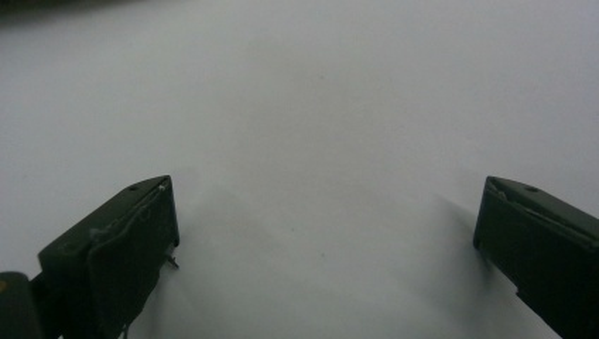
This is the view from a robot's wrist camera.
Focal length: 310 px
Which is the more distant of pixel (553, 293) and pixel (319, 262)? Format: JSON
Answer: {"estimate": "pixel (319, 262)"}
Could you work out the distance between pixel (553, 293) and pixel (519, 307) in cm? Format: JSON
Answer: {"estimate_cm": 3.5}
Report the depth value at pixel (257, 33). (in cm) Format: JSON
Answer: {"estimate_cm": 14.2}
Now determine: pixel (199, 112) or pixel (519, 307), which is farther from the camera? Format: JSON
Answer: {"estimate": "pixel (199, 112)"}
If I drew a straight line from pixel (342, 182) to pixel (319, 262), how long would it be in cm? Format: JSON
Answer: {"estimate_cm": 2.9}
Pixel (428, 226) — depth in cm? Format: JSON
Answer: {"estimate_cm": 10.2}
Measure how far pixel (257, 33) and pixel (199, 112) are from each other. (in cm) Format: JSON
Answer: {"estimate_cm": 4.9}
